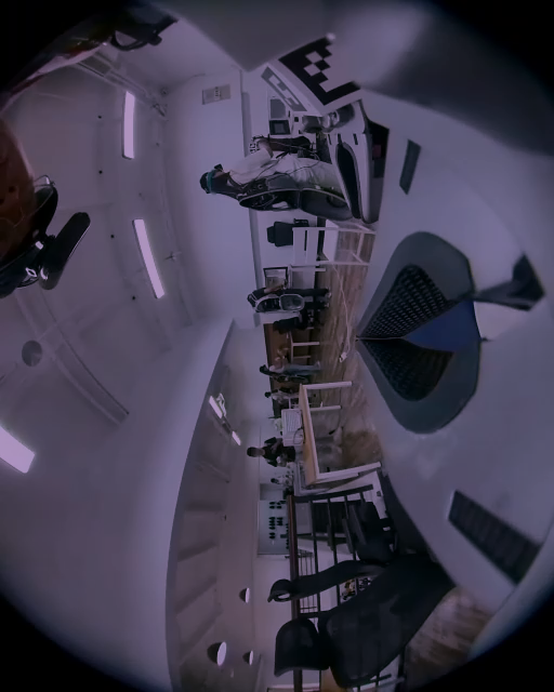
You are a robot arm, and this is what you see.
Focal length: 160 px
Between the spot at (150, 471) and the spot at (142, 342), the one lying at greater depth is the spot at (142, 342).
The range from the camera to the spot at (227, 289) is 357 cm.
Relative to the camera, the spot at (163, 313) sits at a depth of 290 cm.
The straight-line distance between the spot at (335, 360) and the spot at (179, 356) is 292 cm.
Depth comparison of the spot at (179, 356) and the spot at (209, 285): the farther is the spot at (209, 285).
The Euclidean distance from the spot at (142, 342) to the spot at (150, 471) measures 207 cm.
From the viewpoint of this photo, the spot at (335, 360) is 281 cm away.
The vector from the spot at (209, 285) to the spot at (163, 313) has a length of 117 cm.
